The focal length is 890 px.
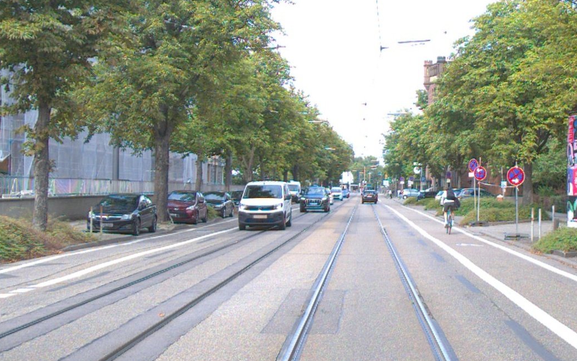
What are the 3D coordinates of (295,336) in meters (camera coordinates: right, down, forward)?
(0.08, 1.55, 9.35)

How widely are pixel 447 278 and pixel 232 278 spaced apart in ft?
12.5

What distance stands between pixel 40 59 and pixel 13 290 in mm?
14266

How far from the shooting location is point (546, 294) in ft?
43.8

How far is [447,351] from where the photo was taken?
8.50 m

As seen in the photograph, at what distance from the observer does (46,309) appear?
11.6m

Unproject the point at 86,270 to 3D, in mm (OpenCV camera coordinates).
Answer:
(-3849, 1640, 17521)

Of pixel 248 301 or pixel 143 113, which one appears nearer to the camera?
pixel 248 301

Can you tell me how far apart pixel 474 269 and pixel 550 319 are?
693cm

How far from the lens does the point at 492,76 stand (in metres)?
42.3

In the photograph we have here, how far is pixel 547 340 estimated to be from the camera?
917cm

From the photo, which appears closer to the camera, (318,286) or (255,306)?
(255,306)

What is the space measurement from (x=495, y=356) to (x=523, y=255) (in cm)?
1400

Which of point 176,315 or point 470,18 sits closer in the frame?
point 176,315

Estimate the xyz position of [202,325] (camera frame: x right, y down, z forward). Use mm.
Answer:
(-944, 1535, 10068)

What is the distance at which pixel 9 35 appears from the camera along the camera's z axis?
21425 millimetres

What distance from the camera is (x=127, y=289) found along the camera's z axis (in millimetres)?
13753

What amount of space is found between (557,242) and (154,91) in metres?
16.9

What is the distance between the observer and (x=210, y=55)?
35.6 m

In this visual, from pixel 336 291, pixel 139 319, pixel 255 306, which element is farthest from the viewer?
pixel 336 291

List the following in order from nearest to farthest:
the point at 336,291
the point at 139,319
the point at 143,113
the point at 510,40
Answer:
the point at 139,319 → the point at 336,291 → the point at 143,113 → the point at 510,40

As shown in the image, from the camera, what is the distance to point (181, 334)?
371 inches

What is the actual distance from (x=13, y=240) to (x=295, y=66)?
4704cm
